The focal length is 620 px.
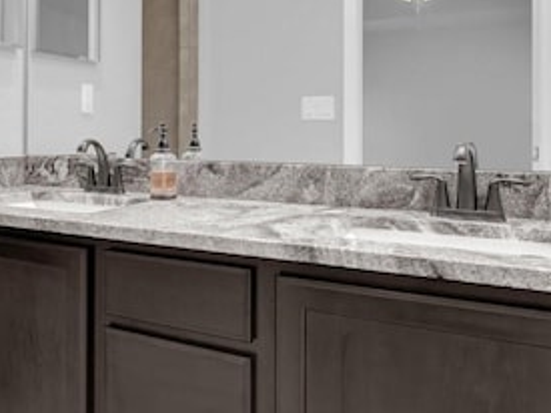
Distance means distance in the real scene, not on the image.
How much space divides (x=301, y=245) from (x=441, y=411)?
0.35 metres

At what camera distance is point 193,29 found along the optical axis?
1947 mm

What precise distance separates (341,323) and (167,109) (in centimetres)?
108

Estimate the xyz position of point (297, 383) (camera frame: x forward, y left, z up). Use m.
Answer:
(1.24, -0.03, -0.33)

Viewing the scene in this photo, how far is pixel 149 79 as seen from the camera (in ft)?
6.64

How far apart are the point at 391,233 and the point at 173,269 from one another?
1.62 ft

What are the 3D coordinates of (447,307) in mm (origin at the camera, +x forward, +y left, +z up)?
(1132, -268, -159)

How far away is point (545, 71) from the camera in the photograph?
1647 millimetres

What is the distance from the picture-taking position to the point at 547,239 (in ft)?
4.79

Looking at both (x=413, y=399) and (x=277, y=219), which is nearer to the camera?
(x=413, y=399)

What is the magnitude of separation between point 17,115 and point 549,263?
68.6 inches

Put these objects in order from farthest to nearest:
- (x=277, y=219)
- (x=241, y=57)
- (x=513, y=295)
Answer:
(x=241, y=57) → (x=277, y=219) → (x=513, y=295)

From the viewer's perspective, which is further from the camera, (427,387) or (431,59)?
(431,59)

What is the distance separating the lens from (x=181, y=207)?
1.72 m

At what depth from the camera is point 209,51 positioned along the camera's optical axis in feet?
6.35

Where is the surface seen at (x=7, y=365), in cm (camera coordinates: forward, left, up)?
(153, 69, -41)

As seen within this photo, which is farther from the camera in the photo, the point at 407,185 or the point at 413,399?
the point at 407,185

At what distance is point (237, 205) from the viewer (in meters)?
1.78

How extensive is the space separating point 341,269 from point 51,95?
4.71 feet

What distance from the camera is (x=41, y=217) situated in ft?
4.64

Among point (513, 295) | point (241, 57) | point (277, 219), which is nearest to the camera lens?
point (513, 295)

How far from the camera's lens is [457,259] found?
110 centimetres

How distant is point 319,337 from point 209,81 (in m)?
1.01
